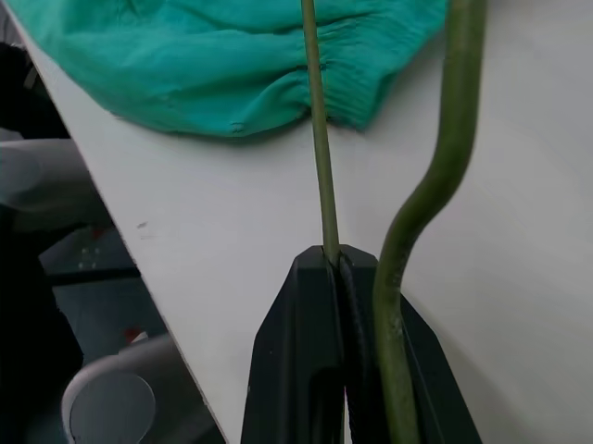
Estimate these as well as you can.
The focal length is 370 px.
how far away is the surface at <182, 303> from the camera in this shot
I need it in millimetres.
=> About 137mm
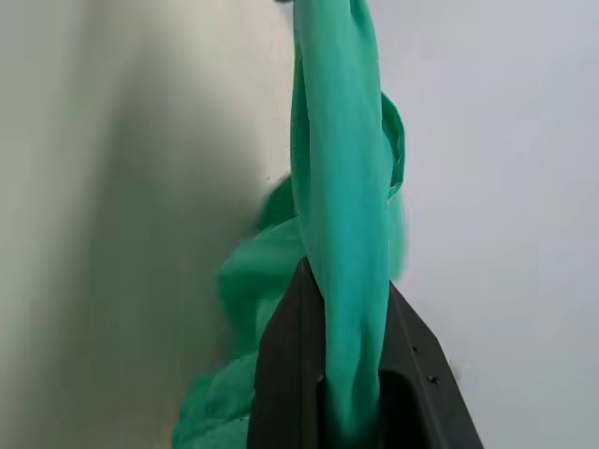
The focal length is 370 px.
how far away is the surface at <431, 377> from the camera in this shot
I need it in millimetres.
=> About 60mm
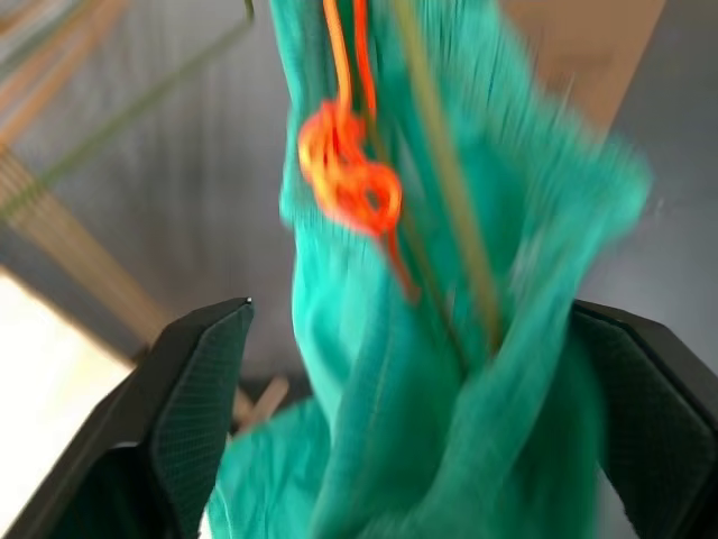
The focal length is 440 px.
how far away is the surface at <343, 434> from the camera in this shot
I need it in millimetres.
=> About 97mm
